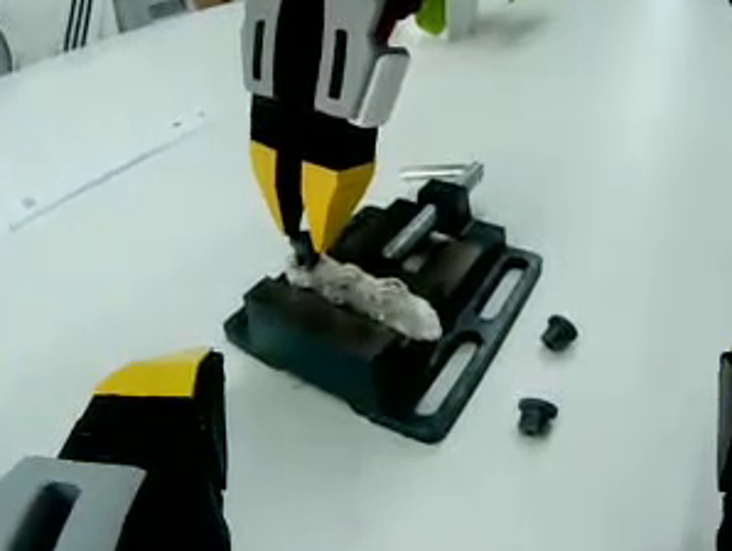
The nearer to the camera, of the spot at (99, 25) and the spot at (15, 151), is the spot at (15, 151).
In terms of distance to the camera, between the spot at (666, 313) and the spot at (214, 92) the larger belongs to the spot at (214, 92).
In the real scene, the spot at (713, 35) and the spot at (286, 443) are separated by 1090mm, point to point.
